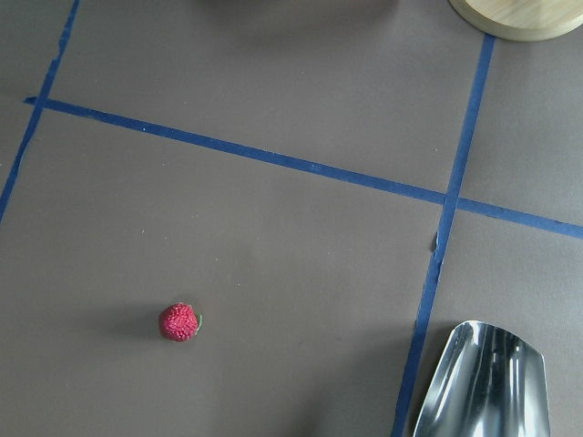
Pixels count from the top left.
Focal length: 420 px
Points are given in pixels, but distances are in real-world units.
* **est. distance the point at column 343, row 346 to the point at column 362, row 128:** 0.190 m.
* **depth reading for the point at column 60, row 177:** 0.398 m.
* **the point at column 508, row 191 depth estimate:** 0.356 m.
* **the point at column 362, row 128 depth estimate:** 0.377 m.
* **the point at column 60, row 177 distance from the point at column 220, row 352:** 0.224 m.
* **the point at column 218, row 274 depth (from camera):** 0.369 m.
